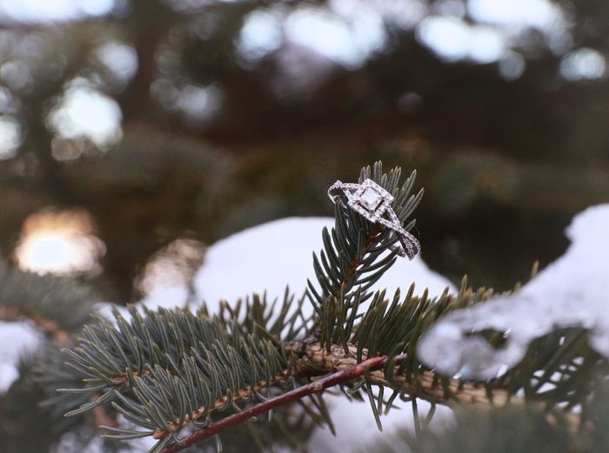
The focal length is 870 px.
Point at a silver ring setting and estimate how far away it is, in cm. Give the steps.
Pixel: (374, 210)
Edge pixels: (337, 181), (420, 248)
Size in the image = √((420 - 337)² + (248 - 181)²) = 107 px
Real size ≈ 2.1 cm
Distance from the camera = focal length · real size / size in the image = 870 · 2.1 / 107 = 17.1 cm
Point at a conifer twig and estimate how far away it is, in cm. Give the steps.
Pixel: (279, 401)
Edge pixels: (163, 451), (385, 357)
Size in the image = √((385 - 163)² + (451 - 357)²) = 241 px
Real size ≈ 4.5 cm
Distance from the camera = focal length · real size / size in the image = 870 · 4.5 / 241 = 16.2 cm
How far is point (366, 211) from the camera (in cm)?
16.7
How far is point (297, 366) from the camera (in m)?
0.179
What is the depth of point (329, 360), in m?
0.174
